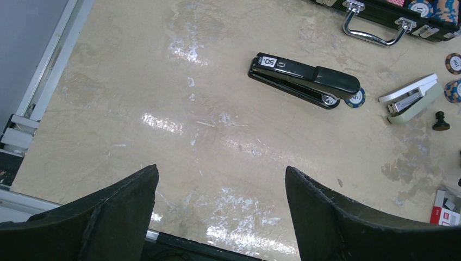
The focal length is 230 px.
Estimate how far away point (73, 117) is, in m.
0.310
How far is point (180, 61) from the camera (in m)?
0.341
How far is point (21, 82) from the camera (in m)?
0.321
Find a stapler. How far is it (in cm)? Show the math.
Position in the image: (322, 85)
Endpoints: (250, 65), (353, 96)
Span in the image = √((353 - 250)² + (96 - 65)²) = 108 px
Physical span ≈ 14.3 cm
Distance from the camera = focal length × physical span / span in the image = 230 × 14.3 / 108 = 30.5 cm
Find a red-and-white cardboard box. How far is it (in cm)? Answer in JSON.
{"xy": [446, 215], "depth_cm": 37.5}
